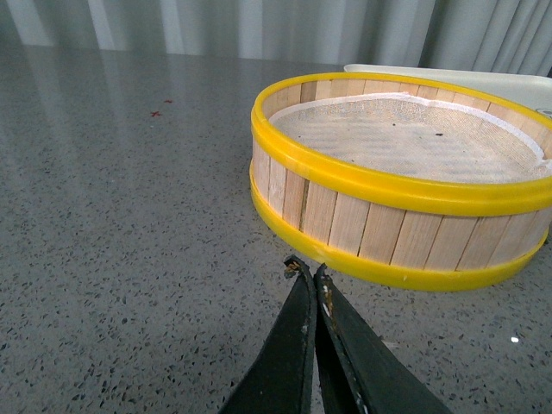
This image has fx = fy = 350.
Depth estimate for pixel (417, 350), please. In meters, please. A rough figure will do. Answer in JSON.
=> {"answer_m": 0.16}
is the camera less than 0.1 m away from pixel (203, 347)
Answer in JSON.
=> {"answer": false}
